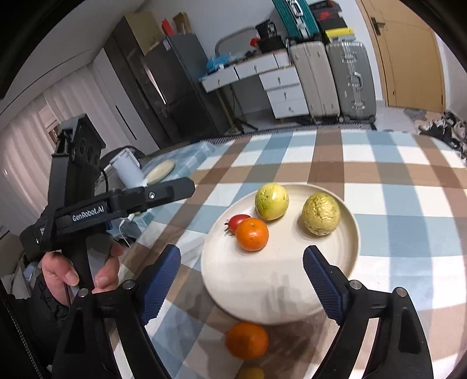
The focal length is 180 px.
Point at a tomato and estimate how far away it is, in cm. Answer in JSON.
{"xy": [237, 219], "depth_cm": 24.6}
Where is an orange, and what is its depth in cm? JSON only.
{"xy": [247, 341], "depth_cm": 12.2}
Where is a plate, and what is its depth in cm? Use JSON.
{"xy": [163, 169], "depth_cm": 85.4}
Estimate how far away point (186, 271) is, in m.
0.247
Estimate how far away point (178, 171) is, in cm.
78.7
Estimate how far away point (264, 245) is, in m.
0.215
